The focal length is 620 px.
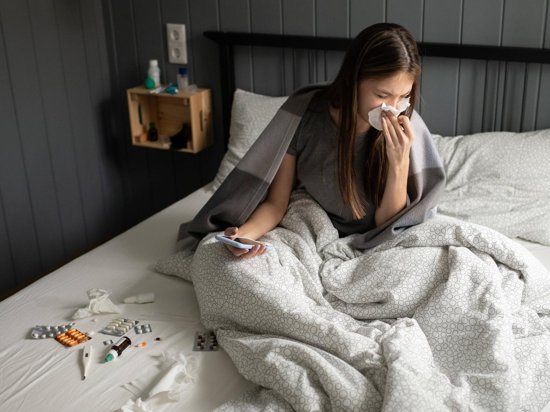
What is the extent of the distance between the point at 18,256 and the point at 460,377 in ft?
6.39

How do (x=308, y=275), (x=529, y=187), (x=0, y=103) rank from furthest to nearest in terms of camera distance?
(x=0, y=103) > (x=529, y=187) > (x=308, y=275)

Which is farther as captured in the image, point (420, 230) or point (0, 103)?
point (0, 103)

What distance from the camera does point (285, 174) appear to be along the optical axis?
178cm

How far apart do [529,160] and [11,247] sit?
198 centimetres

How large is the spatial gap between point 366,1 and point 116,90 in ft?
4.09

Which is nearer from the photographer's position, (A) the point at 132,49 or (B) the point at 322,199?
(B) the point at 322,199

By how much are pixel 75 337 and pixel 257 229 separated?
0.53 meters

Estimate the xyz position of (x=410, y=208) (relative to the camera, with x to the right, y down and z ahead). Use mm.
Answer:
(364, 7, 1643)

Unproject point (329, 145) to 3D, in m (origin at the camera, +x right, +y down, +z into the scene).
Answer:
(0.15, -0.17, 1.71)

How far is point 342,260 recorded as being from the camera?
163 cm

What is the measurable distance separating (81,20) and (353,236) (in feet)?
5.49

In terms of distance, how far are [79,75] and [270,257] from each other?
159cm

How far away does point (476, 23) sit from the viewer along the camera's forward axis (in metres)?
2.12

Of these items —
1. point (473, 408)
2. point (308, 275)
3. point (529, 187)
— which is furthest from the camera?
point (529, 187)

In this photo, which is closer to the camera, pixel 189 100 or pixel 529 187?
pixel 529 187

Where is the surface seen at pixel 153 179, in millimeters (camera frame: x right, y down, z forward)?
(-572, -125, 2946)

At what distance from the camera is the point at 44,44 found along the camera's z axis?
8.29ft

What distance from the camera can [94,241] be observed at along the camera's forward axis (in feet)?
9.63

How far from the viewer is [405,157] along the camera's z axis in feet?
5.20

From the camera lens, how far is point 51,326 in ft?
5.10

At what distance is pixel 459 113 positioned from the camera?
2.24 meters

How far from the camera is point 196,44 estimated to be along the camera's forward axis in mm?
2627
